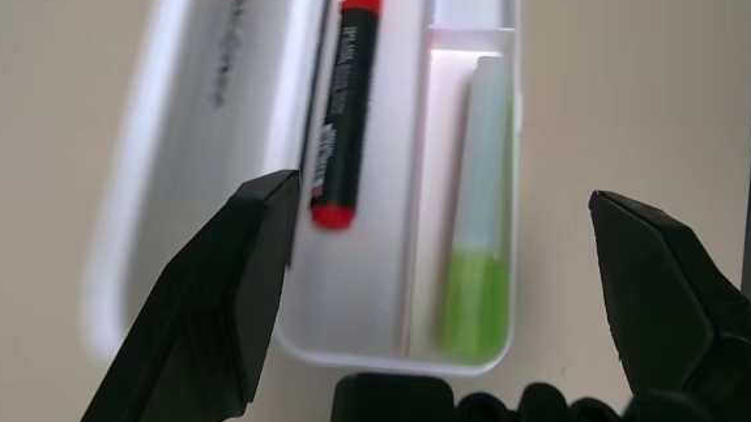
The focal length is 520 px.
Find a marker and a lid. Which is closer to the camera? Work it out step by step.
Marker: at (333, 186), depth ≈ 19.6 cm
Lid: at (214, 120), depth ≈ 15.1 cm
Depths: 15.1 < 19.6
Answer: lid
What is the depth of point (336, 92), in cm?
21.0
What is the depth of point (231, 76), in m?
0.16
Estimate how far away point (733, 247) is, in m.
0.19
